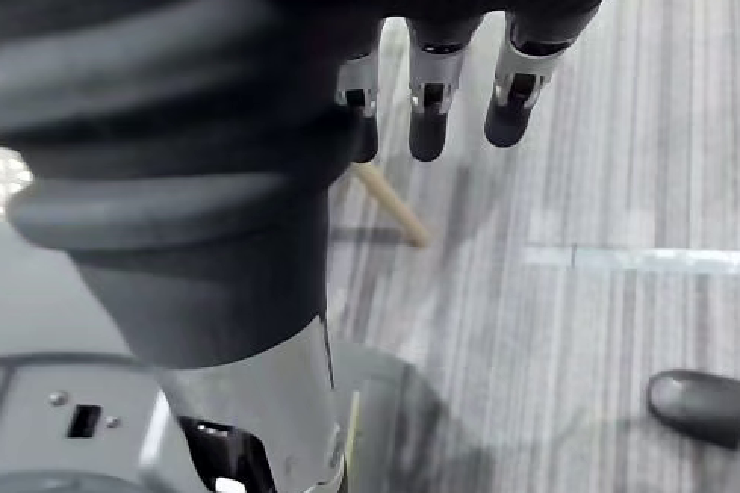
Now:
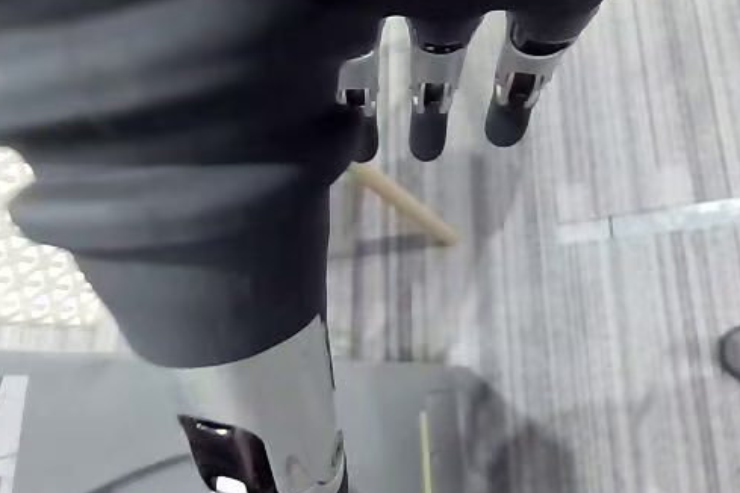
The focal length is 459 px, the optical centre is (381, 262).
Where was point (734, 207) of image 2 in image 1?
[689, 258]
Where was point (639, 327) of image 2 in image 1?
[580, 353]
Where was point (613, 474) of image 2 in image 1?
[528, 488]
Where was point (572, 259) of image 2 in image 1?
[532, 279]
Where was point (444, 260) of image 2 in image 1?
[413, 259]
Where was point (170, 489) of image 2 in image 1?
[78, 386]
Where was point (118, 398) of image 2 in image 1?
[44, 281]
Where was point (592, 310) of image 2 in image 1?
[540, 330]
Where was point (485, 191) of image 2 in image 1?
[464, 200]
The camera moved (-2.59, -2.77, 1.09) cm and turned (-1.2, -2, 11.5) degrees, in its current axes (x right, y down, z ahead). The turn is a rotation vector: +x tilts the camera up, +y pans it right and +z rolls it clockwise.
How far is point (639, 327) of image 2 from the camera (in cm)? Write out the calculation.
Same point in image 1: (580, 353)
Lens distortion: small
Corrected for the turn = (580, 353) rotated by (1.2, 2, -11.5) degrees = (612, 301)
Disparity in x = 612 - 639 = -27 px
Pixels from centre = 612 - 381 = 231 px
Depth = (focal length * move right - pixels from centre * move ahead) / disparity = (459 * (-2.59) - 231 * 1.09) / (-27) = (-1188.81 - 251.79) / (-27) = -1440.6 / (-27) = 53.4 cm
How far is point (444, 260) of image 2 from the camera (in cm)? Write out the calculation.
Same point in image 1: (413, 259)
Lens distortion: small
Corrected for the turn = (413, 259) rotated by (1.2, 2, -11.5) degrees = (427, 241)
Disparity in y = 241 - 260 = -19 px
Pixels from centre = 241 - 262 = -21 px
Depth = (focal length * move down - pixels from centre * move ahead) / disparity = (459 * (-2.77) - (-21) * 1.09) / (-19) = (-1271.43 - (-22.89)) / (-19) = -1248.54 / (-19) = 65.7 cm
